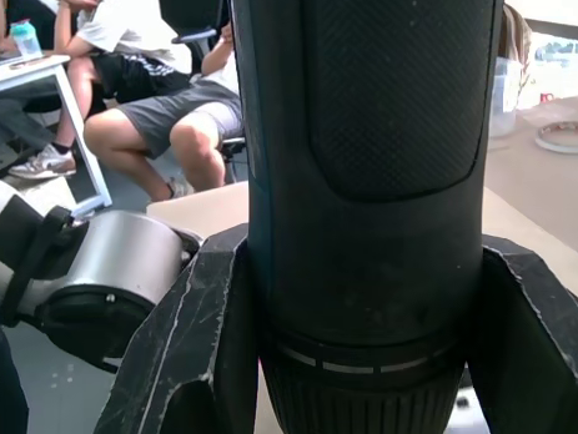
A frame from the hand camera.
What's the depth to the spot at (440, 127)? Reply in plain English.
Roughly 60 millimeters from the viewpoint.
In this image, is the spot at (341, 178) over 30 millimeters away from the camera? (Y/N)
Y
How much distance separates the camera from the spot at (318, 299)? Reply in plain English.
72 millimeters.
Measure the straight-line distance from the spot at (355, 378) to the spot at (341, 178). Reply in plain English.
Best guess: 33 millimeters.
